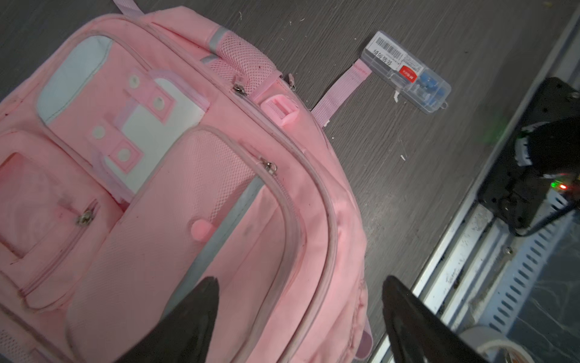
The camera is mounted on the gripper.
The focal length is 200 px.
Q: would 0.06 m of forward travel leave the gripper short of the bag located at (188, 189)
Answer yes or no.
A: Yes.
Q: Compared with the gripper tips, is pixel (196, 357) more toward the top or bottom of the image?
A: Bottom.
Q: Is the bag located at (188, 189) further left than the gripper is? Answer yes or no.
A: Yes.
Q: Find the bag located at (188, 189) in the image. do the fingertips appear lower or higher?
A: Lower.
